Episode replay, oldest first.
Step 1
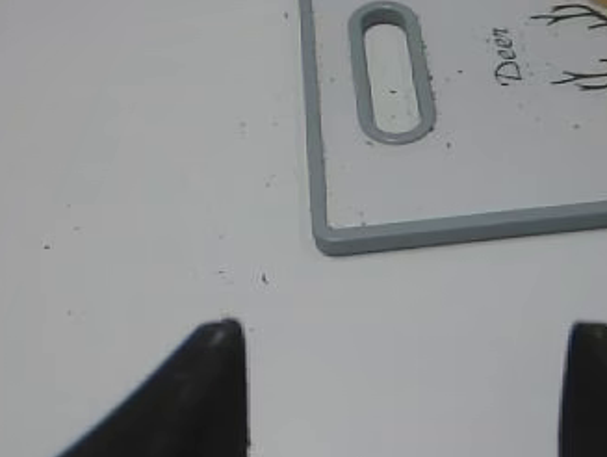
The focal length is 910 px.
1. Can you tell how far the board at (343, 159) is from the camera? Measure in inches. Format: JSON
{"estimate_in": 17.5}
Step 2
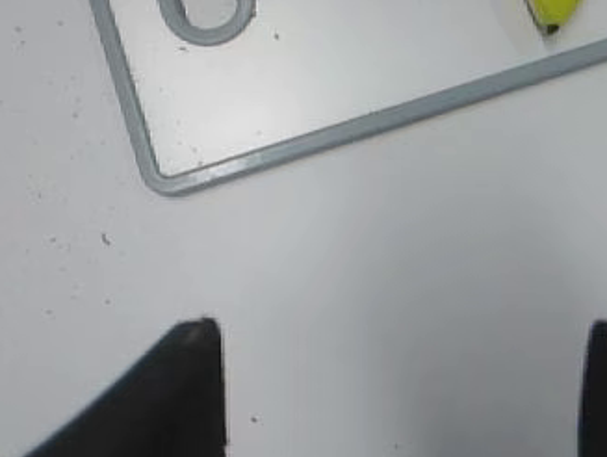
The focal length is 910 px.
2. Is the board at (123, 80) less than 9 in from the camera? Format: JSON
{"estimate": false}
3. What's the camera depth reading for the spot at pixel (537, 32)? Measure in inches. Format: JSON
{"estimate_in": 14.6}
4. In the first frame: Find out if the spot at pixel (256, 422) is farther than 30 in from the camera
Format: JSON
{"estimate": false}
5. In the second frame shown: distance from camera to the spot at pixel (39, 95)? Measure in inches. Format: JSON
{"estimate_in": 15.6}
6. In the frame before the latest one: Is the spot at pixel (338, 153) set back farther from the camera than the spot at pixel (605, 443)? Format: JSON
{"estimate": true}
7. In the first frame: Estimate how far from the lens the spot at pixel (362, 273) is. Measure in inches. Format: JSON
{"estimate_in": 16.1}
